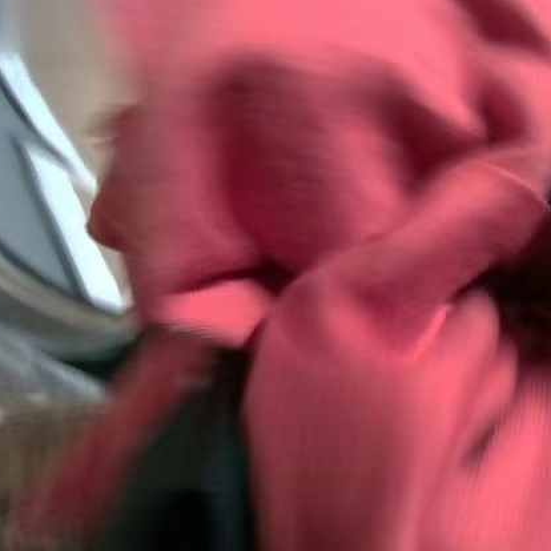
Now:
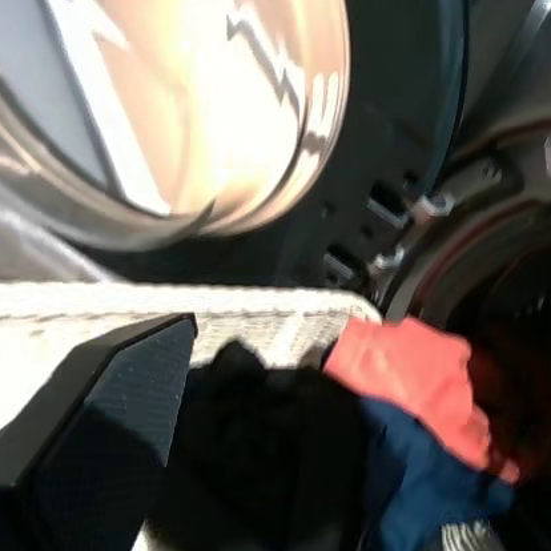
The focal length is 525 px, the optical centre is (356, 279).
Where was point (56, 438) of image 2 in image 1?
on the gripper
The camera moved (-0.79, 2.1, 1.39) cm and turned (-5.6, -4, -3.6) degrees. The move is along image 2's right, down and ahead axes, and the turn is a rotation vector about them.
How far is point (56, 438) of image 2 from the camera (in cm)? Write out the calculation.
Same point in image 1: it moves with the camera, so can't triangulate
Depth by eye: about 6.8 cm
